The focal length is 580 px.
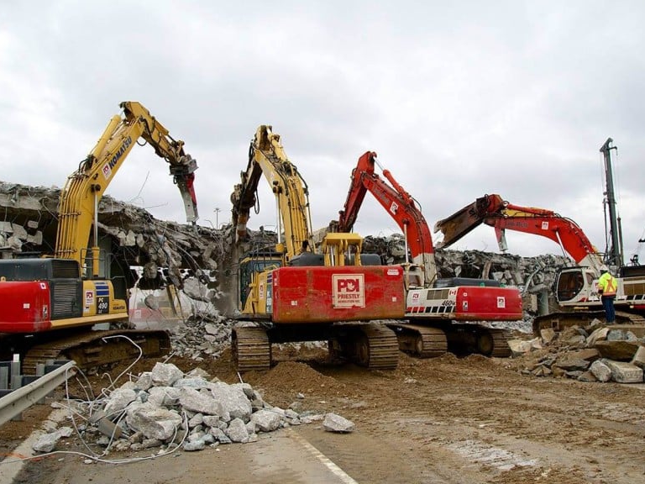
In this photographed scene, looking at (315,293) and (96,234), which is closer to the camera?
(315,293)

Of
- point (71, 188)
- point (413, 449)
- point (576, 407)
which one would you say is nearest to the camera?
point (413, 449)

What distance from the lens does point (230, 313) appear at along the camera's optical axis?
19704 mm

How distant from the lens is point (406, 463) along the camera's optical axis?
16.0 ft

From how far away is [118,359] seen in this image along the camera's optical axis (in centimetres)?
1179

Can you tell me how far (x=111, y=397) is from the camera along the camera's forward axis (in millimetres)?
6625

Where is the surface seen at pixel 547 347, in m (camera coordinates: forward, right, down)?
(13.21, 5.19, 2.43)

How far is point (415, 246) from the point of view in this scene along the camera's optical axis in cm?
1550

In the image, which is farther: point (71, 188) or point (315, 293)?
point (71, 188)

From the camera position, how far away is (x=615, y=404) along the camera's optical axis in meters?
7.48

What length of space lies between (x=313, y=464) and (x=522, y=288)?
2707 centimetres

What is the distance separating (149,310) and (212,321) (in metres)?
2.23

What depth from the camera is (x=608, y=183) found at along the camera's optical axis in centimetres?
2588

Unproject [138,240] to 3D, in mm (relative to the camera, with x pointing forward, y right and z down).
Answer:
(16368, -5183, -35)

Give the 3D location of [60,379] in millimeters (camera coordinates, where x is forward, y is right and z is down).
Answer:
(7282, -3265, 1715)

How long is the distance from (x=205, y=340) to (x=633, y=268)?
13122 mm

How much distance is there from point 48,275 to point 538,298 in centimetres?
2584

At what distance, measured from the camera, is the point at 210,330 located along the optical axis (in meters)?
16.8

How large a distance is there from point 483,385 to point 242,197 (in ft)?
27.1

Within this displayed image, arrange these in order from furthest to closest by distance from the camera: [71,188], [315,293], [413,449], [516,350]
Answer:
[516,350] → [71,188] → [315,293] → [413,449]

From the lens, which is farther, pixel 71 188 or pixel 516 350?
pixel 516 350

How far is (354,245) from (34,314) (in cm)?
552

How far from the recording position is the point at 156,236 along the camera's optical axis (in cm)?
1692
